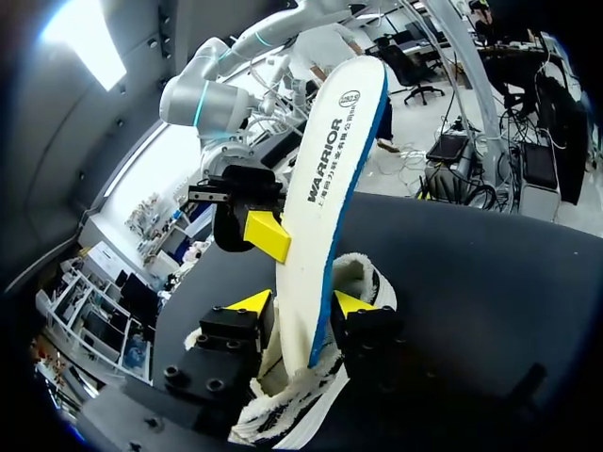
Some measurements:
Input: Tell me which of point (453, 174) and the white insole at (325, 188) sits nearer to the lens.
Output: I'd say the white insole at (325, 188).
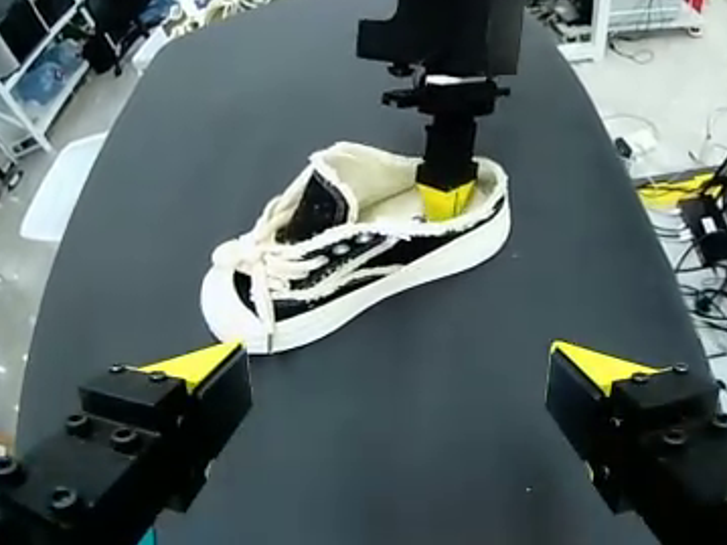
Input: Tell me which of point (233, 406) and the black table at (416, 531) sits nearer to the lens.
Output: I'd say point (233, 406).
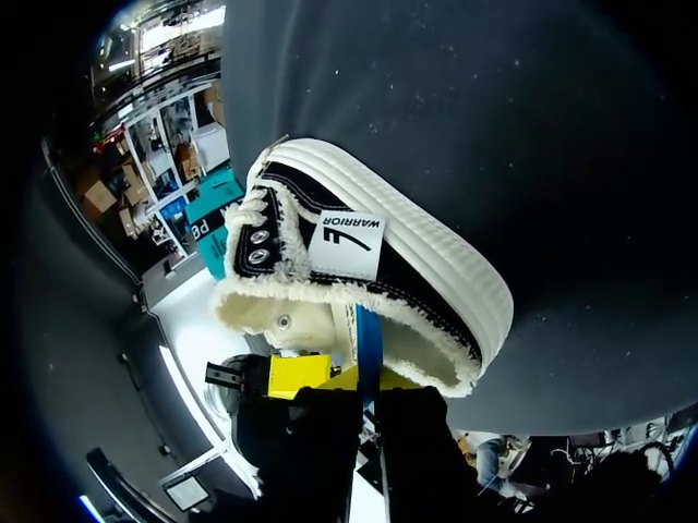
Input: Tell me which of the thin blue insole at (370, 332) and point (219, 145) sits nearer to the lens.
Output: I'd say the thin blue insole at (370, 332).
